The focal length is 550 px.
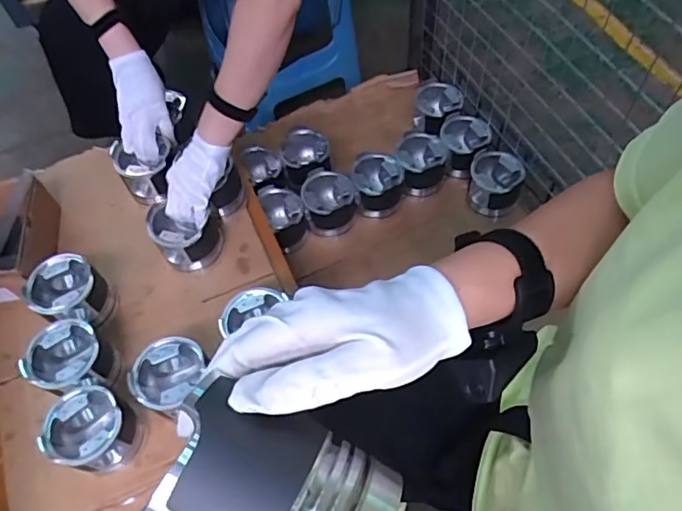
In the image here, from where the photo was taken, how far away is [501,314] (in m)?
0.333

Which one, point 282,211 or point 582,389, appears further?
point 282,211

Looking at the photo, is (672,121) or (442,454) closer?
(672,121)

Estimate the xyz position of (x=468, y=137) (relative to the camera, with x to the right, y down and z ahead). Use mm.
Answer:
(252, -234, 1077)

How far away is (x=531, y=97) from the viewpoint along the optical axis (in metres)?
0.899

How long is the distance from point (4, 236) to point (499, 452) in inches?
33.72

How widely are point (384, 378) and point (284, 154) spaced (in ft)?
2.843

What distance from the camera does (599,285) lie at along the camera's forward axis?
30.8 centimetres

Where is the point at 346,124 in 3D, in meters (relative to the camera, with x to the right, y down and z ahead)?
(0.011, -0.282, 1.173)

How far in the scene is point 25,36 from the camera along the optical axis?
1537mm

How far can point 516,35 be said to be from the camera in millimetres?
877

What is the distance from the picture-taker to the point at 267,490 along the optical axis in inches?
9.63

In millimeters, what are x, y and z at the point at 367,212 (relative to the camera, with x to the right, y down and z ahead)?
(50, -81, 1031)

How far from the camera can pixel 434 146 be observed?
3.393ft

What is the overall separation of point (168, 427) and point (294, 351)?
57.1 centimetres

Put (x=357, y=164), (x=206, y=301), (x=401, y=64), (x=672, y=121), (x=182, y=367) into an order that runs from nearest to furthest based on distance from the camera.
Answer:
(x=672, y=121) → (x=182, y=367) → (x=206, y=301) → (x=357, y=164) → (x=401, y=64)

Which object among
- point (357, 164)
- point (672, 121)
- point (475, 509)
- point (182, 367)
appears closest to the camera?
point (672, 121)

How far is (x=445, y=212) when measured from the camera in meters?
1.051

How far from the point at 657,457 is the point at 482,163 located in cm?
86.9

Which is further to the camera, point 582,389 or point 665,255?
point 582,389

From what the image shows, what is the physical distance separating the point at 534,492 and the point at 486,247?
0.163 meters

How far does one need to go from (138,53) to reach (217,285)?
393 millimetres

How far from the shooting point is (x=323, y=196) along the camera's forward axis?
3.386 feet
